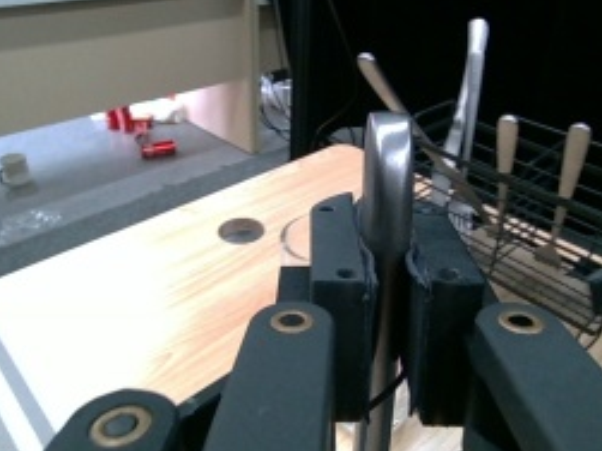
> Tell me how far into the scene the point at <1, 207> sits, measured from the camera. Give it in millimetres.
1818 millimetres
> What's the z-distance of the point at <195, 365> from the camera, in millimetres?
409 millimetres
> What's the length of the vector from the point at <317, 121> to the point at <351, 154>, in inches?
41 inches
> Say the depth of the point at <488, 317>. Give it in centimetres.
7 centimetres
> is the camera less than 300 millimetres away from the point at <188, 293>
no
